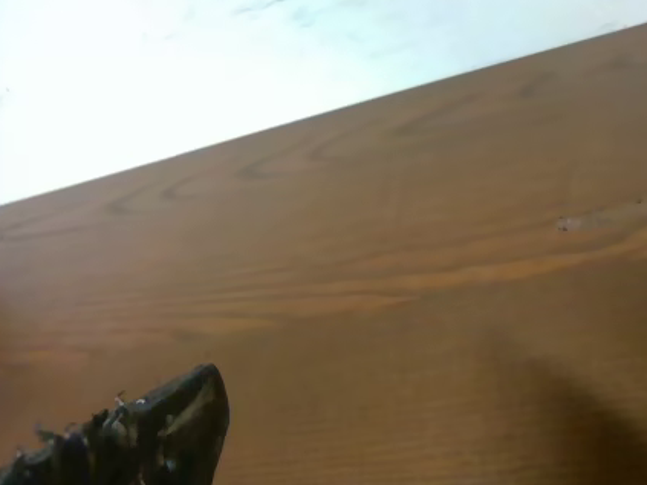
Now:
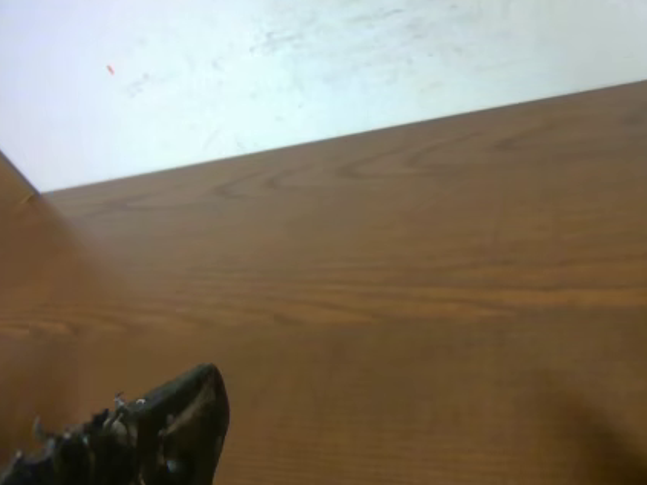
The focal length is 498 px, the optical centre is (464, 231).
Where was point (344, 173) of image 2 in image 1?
[245, 175]
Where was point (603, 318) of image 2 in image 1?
[501, 292]
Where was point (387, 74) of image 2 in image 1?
[279, 67]
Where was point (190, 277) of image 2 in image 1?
[81, 304]
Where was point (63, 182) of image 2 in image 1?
out of view
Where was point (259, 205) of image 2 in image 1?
[155, 218]
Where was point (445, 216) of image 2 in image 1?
[348, 208]
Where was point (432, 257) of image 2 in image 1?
[335, 252]
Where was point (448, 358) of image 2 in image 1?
[353, 352]
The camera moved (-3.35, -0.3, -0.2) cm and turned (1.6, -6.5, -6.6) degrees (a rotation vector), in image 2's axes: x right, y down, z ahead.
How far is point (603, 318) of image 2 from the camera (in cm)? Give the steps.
Same point in image 1: (501, 292)
Lens distortion: small
Corrected for the turn = (501, 292) rotated by (-1.6, 6.5, 6.6) degrees = (550, 314)
Parallax in x = 550 - 603 = -53 px
Pixels from centre = 550 - 464 = 86 px
Depth = (focal length × move right - pixels from centre × move ahead) / parallax = (498 × (-3.35) - 86 × (-0.2)) / (-53) = (-1668.3 - (-17.2)) / (-53) = -1651.1 / (-53) = 31.2 cm
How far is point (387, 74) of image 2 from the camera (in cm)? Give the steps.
Same point in image 1: (279, 67)
Lens distortion: small
Corrected for the turn = (279, 67) rotated by (-1.6, 6.5, 6.6) degrees = (360, 71)
Parallax in x = 360 - 387 = -27 px
Pixels from centre = 360 - 464 = -104 px
Depth = (focal length × move right - pixels from centre × move ahead) / parallax = (498 × (-3.35) - (-104) × (-0.2)) / (-27) = (-1668.3 - 20.8) / (-27) = -1689.1 / (-27) = 62.6 cm
